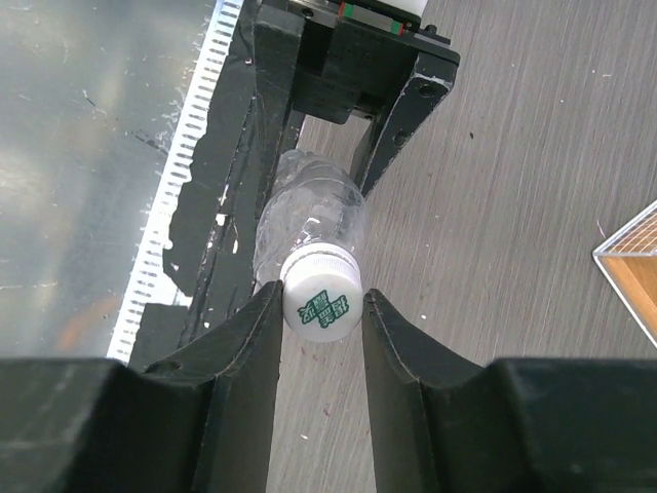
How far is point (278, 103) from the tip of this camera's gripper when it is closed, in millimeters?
112

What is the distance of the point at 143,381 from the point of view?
0.133 feet

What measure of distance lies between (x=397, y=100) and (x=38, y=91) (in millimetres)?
416

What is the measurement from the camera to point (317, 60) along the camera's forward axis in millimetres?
215

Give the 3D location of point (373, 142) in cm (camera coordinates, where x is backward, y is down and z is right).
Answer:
(-22.4, -5.8, 2.4)

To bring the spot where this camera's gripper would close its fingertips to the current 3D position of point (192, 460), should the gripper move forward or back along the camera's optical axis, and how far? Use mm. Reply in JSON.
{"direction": "back", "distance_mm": 89}

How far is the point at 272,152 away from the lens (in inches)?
8.87

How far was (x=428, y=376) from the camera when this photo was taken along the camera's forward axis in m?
0.069

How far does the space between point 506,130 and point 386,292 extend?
23.5 cm

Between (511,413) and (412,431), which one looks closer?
(511,413)

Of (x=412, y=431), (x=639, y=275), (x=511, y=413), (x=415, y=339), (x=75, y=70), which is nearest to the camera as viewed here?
(x=511, y=413)

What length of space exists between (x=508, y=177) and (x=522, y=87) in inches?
4.26

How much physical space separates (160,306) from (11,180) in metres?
0.202

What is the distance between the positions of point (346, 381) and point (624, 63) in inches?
19.84

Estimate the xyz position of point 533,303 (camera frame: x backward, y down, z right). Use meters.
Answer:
(-0.463, 0.067, 0.236)

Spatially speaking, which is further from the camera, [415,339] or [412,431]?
[415,339]

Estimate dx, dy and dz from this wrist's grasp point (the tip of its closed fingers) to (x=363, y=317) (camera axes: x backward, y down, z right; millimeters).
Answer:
(11, 7, 14)

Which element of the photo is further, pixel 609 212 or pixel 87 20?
pixel 609 212

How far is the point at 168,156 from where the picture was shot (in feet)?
1.409

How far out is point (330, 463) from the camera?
438mm

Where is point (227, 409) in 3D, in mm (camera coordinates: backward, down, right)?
(-70, 28, -18)

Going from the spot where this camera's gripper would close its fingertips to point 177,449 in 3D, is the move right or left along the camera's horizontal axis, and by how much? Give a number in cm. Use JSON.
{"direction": "left", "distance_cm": 1.8}

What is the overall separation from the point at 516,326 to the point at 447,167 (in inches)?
7.84

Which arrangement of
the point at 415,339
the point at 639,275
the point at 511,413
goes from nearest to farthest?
the point at 511,413, the point at 415,339, the point at 639,275

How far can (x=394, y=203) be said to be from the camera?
1.484ft

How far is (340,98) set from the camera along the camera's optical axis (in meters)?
0.240

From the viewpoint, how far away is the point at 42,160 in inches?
16.43
